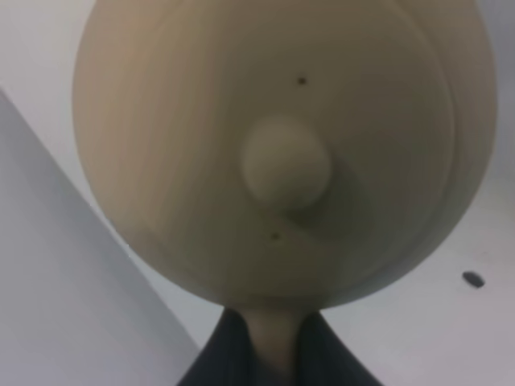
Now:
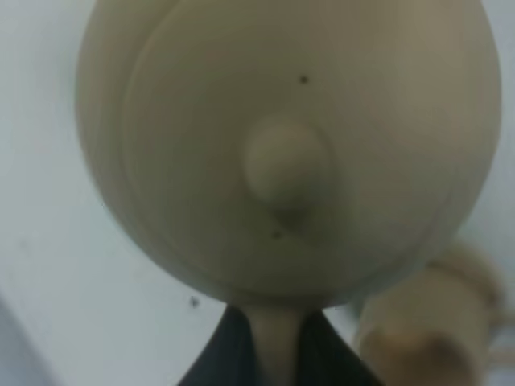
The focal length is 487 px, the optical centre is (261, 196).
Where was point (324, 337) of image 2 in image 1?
on the gripper
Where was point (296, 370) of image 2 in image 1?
on the gripper
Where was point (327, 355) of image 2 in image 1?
on the gripper
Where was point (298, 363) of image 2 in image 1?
on the gripper
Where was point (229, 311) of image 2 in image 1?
on the gripper
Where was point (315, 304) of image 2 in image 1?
on the gripper
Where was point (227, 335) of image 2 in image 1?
on the gripper
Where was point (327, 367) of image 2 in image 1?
on the gripper
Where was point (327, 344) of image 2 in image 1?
on the gripper
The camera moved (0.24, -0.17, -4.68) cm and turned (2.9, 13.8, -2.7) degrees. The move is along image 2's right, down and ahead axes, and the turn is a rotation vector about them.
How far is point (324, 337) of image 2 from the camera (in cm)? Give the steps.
In image 1: it moves with the camera, so can't triangulate
Estimated depth ≈ 10.0 cm
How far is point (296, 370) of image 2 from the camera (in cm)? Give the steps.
In image 1: it moves with the camera, so can't triangulate
Estimated depth ≈ 10.3 cm
